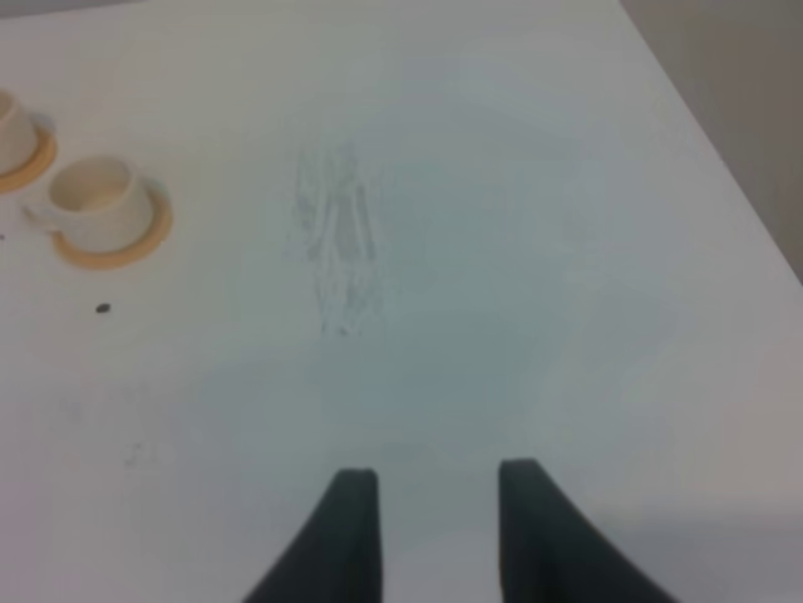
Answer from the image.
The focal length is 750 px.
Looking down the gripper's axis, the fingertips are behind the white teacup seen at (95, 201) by 375 mm.
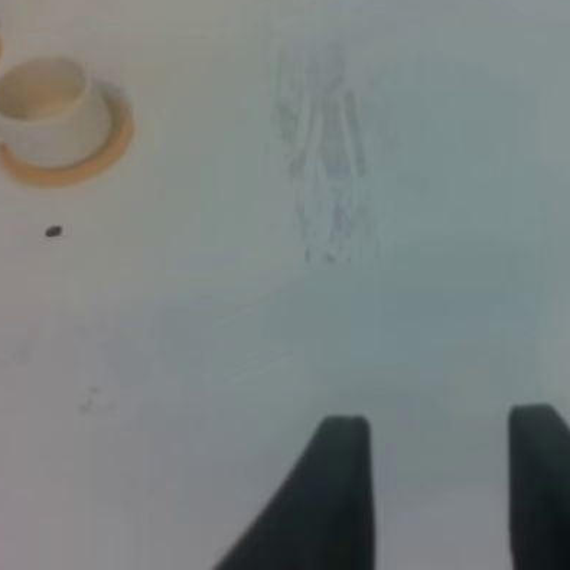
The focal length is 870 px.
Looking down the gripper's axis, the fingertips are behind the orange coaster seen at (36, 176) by 347 mm.
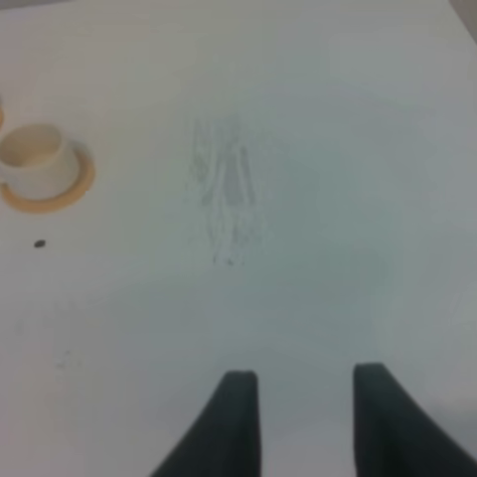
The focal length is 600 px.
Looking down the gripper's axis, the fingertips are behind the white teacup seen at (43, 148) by 374 mm.
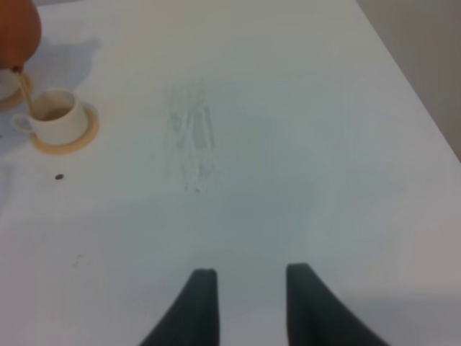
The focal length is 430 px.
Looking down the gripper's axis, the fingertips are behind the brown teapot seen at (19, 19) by 326 mm.
